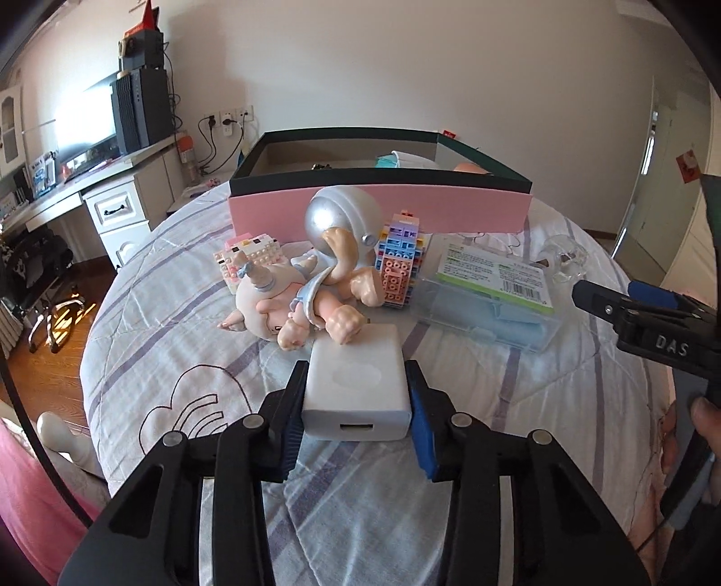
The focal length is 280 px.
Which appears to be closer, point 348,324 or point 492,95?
point 348,324

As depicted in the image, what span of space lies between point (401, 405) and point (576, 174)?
2461 millimetres

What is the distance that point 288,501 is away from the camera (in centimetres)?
8.2

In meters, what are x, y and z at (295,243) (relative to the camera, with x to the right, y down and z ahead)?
(-0.046, -0.042, 0.215)

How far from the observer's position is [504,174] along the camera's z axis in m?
0.255

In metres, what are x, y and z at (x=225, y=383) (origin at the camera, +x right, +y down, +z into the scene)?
(-0.062, 0.042, 0.119)

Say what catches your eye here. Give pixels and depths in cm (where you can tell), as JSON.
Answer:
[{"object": "wall", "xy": [406, 68], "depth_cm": 102.0}, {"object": "dolls", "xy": [307, 298], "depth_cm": 11.2}, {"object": "white charger", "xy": [354, 388], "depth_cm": 9.6}, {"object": "silver helmet", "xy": [343, 217], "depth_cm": 13.3}, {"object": "bed", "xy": [189, 343], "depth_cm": 13.6}, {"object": "computer monitor", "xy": [84, 120]}]

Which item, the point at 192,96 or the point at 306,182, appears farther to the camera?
the point at 192,96

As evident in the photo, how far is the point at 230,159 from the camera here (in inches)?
46.12

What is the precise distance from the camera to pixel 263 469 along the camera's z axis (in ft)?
0.201

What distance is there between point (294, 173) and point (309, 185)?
0.049ft

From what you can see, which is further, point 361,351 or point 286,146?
point 286,146

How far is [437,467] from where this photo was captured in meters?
0.062

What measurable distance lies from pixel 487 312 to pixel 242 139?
140.2 cm

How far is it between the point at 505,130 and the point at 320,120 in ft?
3.617

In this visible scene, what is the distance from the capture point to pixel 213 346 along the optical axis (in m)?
0.136

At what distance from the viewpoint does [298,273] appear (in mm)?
130

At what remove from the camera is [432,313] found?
151 millimetres
